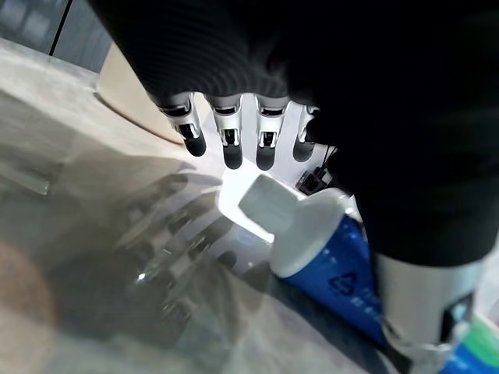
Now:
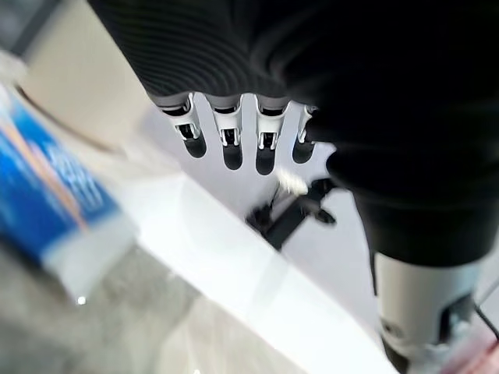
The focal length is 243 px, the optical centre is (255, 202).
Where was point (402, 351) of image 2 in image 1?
on the gripper
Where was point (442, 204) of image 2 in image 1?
on the gripper
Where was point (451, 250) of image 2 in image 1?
on the gripper
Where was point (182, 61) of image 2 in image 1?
on the gripper
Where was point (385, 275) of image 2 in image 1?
on the gripper
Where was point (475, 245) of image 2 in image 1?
on the gripper
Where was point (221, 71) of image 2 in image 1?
on the gripper
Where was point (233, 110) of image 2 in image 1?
on the gripper
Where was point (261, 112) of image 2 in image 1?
on the gripper
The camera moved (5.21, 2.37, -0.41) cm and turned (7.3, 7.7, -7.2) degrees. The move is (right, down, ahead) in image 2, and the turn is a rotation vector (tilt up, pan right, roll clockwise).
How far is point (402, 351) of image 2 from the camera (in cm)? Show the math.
Match in image 1: it moves with the camera, so can't triangulate
Estimated depth ~ 8.9 cm
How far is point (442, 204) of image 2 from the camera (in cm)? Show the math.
Match in image 1: it moves with the camera, so can't triangulate
Estimated depth ~ 5.6 cm
